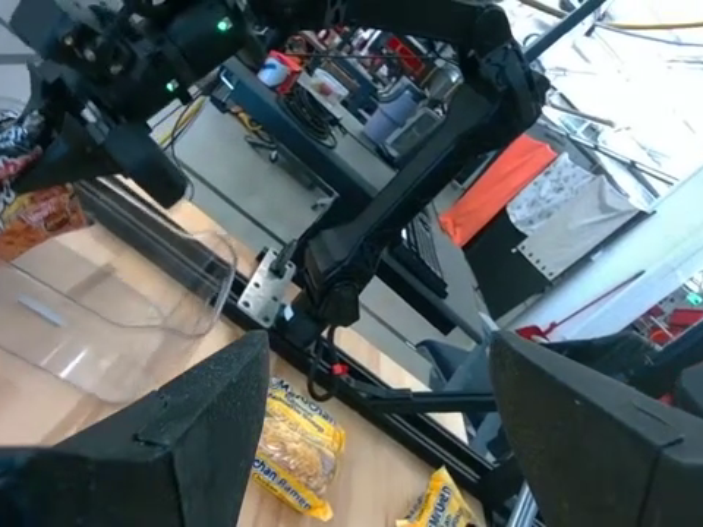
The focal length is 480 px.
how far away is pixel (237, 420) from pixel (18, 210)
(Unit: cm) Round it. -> 35
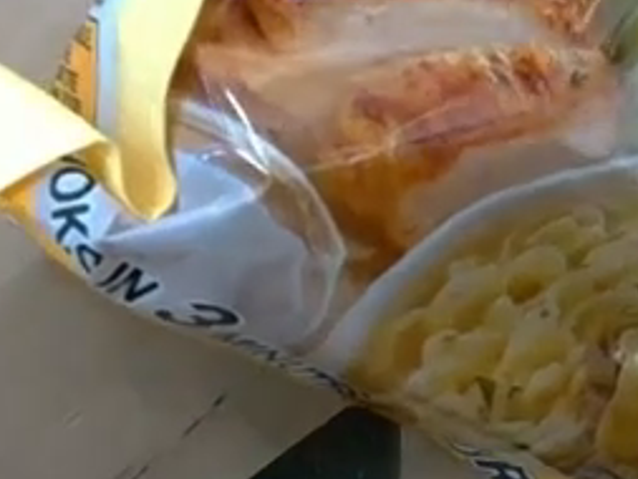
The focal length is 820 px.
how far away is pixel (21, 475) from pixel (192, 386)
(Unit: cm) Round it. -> 2
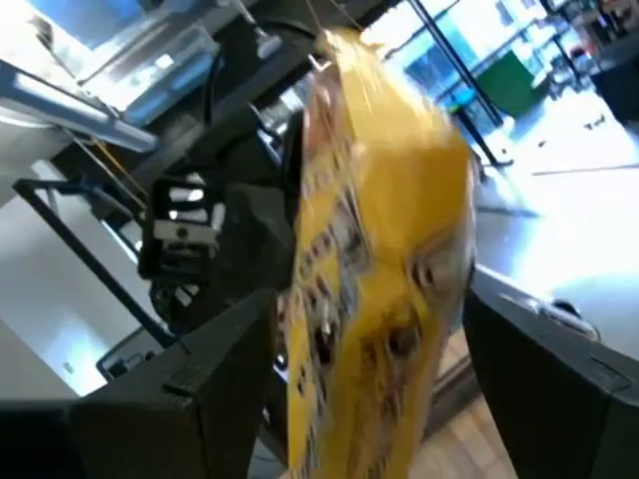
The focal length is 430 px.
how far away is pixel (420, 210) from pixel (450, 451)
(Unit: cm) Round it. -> 60
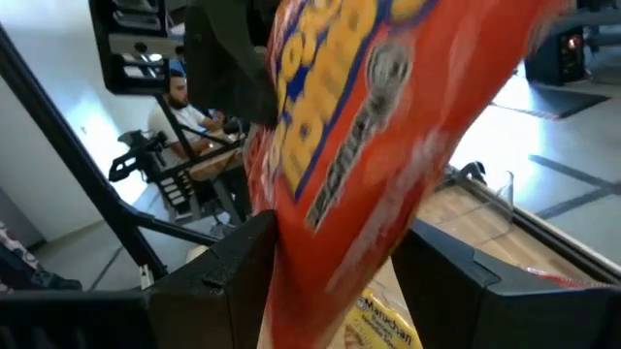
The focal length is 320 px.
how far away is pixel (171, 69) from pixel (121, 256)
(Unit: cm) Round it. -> 324
